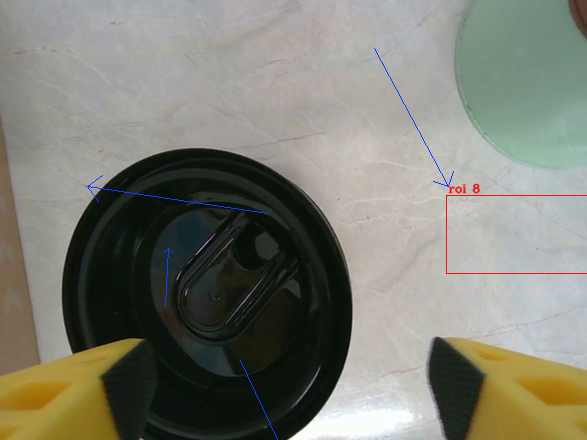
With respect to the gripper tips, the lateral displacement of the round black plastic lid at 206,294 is 3.2 centimetres to the left.
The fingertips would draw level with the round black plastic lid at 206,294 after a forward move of 4.5 centimetres.
